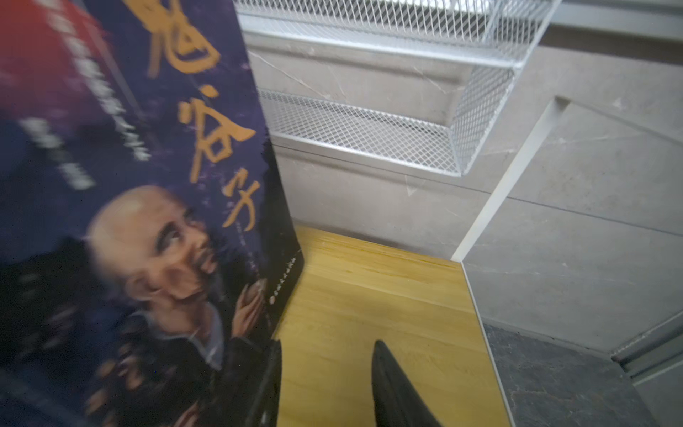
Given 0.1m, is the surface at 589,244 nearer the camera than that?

no

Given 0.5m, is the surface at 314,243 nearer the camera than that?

yes

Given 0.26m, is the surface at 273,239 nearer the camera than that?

yes

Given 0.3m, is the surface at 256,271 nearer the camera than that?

yes

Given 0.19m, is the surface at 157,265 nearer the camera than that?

yes

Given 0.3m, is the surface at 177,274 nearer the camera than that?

yes

